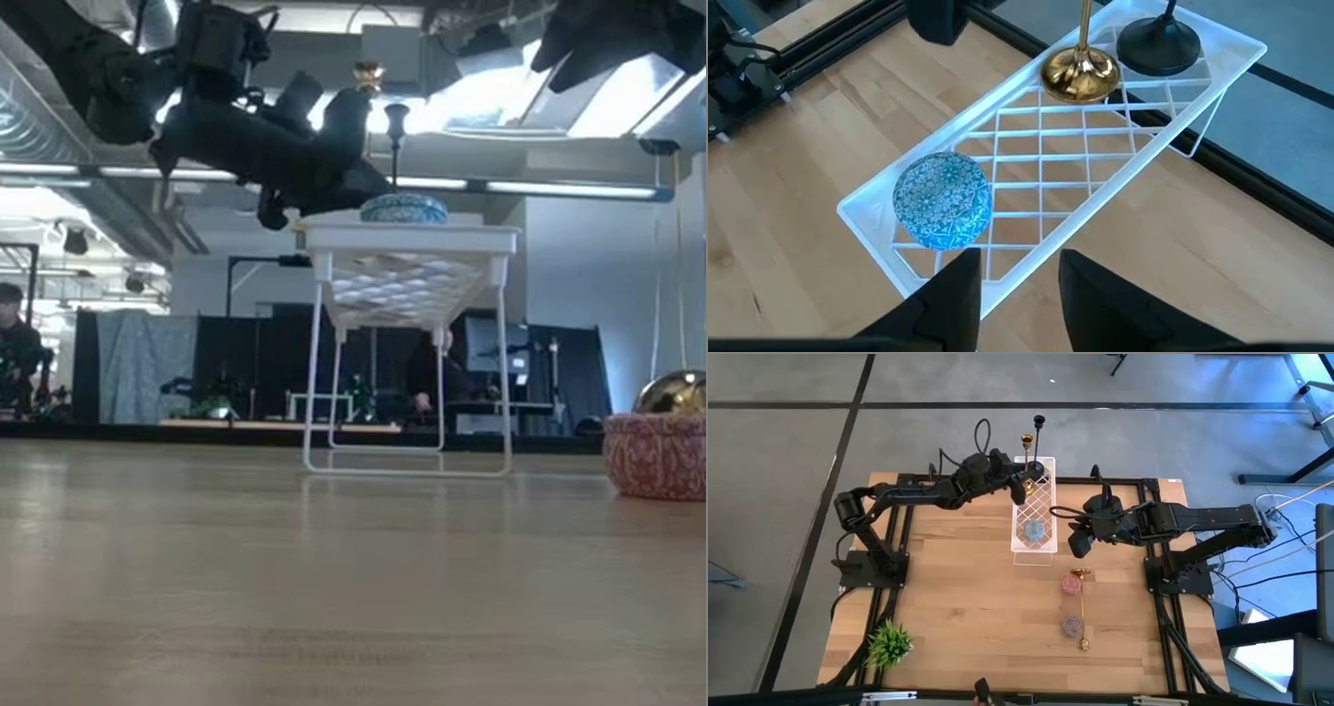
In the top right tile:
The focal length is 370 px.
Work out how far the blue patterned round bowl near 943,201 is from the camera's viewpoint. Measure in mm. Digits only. 229
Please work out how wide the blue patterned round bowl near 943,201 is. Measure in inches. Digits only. 2.4
